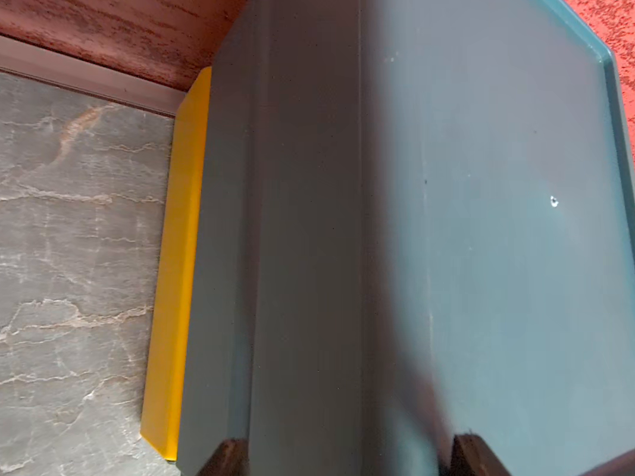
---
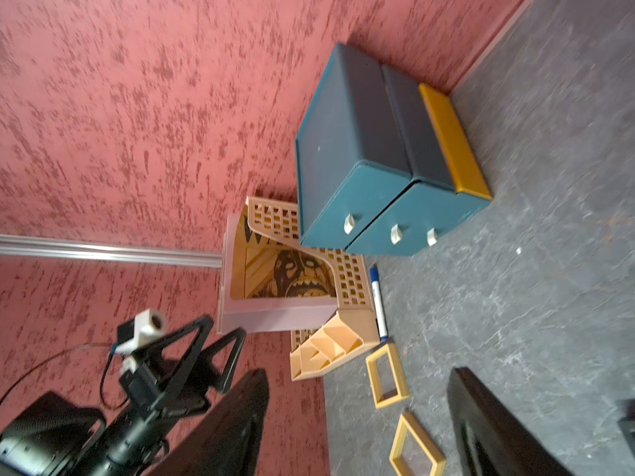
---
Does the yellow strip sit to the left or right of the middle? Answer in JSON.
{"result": "right"}

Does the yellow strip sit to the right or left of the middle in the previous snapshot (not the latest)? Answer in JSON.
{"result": "left"}

